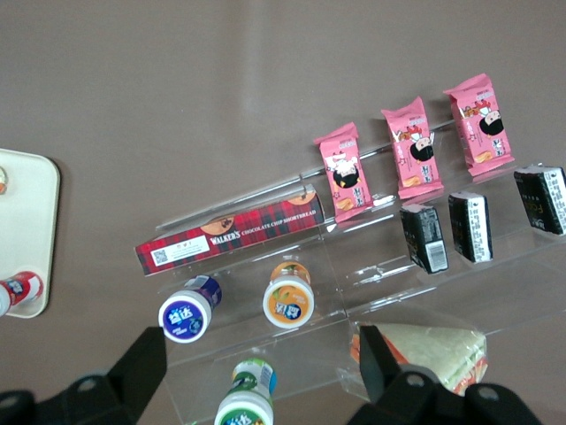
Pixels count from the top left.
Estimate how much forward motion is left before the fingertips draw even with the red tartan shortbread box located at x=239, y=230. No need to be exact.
10in

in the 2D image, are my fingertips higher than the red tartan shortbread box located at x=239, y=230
no

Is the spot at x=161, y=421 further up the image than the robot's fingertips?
no

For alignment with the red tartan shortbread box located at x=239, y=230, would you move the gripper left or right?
left

